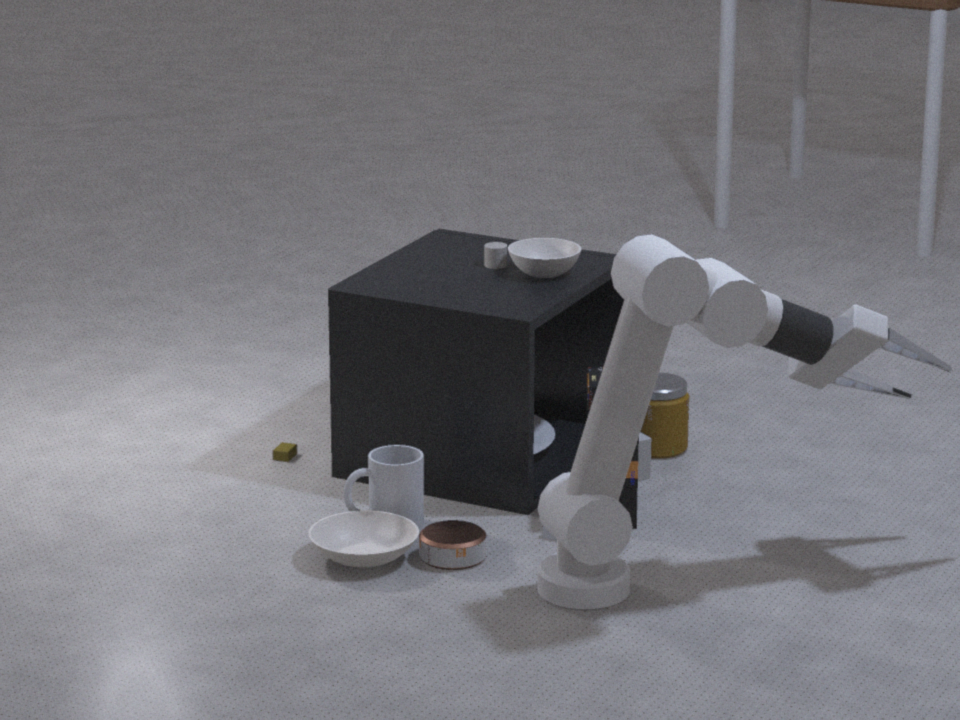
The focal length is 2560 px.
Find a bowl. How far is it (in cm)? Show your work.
Location: (544, 256)
Opposite edges: (512, 258), (577, 258)
Apparent span = 577 − 512 = 65 px
Physical span ≈ 8.7 cm
Distance from the camera = focal length × physical span / apparent span = 2560 × 8.7 / 65 = 342.6 cm
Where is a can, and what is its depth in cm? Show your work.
Location: (452, 545)
Opposite edges: (419, 545), (486, 545)
Apparent span = 486 − 419 = 67 px
Physical span ≈ 8.4 cm
Distance from the camera = focal length × physical span / apparent span = 2560 × 8.4 / 67 = 321.0 cm
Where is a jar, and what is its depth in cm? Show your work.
Location: (668, 417)
Opposite edges: (663, 458), (667, 373)
Apparent span = √((667 − 663)² + (458 − 373)²) = 85 px
Physical span ≈ 12.0 cm
Distance from the camera = focal length × physical span / apparent span = 2560 × 12.0 / 85 = 361.4 cm
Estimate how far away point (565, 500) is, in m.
3.07
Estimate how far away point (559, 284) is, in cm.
342.2
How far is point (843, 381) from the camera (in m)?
3.23
